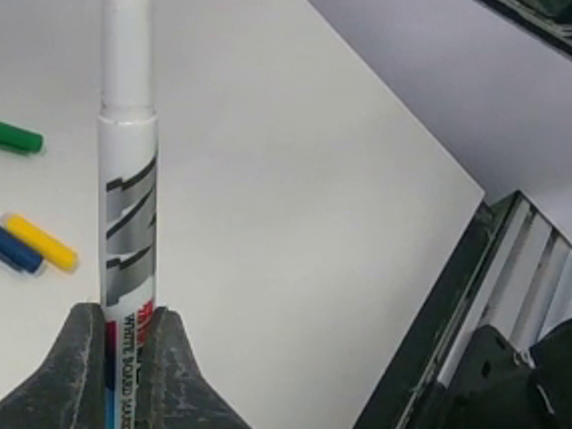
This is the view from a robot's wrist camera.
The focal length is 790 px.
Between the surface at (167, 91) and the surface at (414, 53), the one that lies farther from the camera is the surface at (414, 53).
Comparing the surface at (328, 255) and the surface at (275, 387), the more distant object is the surface at (328, 255).
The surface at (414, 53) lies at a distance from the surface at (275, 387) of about 0.389 m.
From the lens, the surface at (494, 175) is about 0.765 m away.
